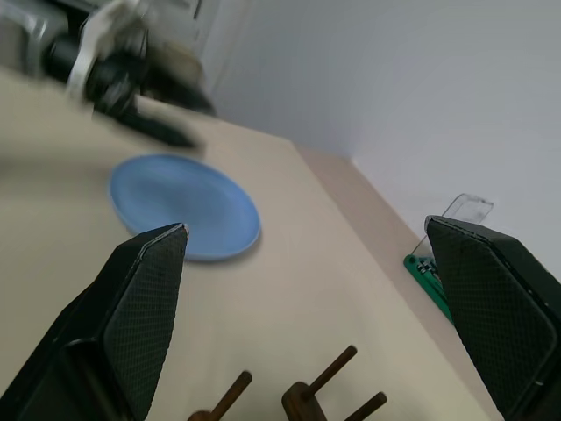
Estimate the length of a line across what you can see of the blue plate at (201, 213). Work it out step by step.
Actual size ≈ 19.2 cm
Opposite edges: (113, 171), (255, 240)
Apparent size = √((255 - 113)² + (240 - 171)²) = 158 px
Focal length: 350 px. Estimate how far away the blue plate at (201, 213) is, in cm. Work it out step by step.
Depth = focal length × actual size / apparent size = 350 × 19.2 / 158 = 42.5 cm
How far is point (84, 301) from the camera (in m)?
0.062
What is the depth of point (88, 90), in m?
0.287
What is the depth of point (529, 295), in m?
0.063
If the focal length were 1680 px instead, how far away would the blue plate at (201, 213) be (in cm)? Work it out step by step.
Depth = focal length × actual size / apparent size = 1680 × 19.2 / 158 = 204.2 cm
